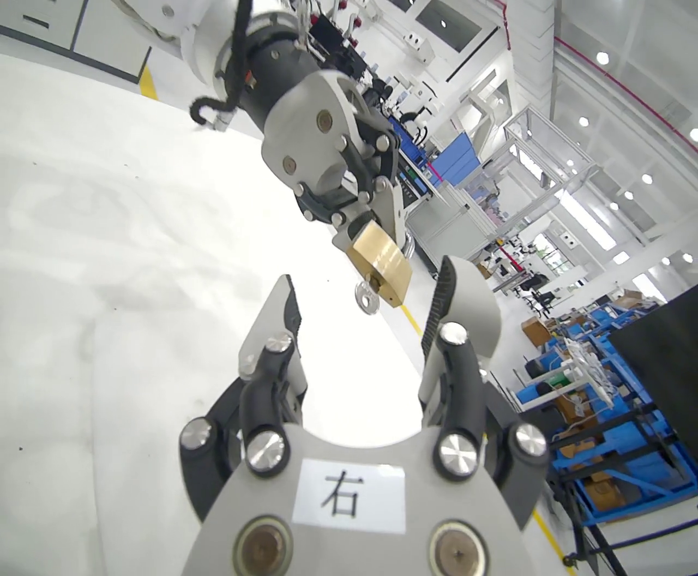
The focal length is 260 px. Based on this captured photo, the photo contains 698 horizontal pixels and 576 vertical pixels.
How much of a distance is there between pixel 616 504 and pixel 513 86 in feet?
23.12

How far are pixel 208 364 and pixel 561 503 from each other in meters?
2.66

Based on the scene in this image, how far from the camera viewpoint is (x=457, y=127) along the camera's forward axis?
5527 mm

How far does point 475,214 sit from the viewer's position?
9.516 feet

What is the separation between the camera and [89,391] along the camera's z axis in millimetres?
189

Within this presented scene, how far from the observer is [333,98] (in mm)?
143

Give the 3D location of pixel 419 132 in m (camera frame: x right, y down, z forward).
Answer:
(1.005, -2.160, 3.838)

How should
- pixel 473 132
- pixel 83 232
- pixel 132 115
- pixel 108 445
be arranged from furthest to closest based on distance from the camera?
pixel 473 132, pixel 132 115, pixel 83 232, pixel 108 445

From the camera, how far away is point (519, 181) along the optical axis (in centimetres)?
293.5

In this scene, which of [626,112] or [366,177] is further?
[626,112]

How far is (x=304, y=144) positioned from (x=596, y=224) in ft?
23.20

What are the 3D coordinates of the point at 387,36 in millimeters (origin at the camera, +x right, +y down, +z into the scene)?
(744, -5126, 5294)

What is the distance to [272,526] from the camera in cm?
4.7

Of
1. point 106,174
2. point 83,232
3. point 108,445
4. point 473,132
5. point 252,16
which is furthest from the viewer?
point 473,132

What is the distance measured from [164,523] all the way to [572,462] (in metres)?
2.62

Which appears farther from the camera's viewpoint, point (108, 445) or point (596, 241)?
point (596, 241)

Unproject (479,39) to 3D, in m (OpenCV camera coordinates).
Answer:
(2.488, -4.680, 4.821)

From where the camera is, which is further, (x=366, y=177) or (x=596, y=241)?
(x=596, y=241)

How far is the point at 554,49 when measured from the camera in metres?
4.26

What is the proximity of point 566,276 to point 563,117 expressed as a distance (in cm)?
334.9

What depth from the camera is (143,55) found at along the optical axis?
1352mm

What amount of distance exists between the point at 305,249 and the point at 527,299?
6.16 m

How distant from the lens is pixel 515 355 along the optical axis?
3.41 metres
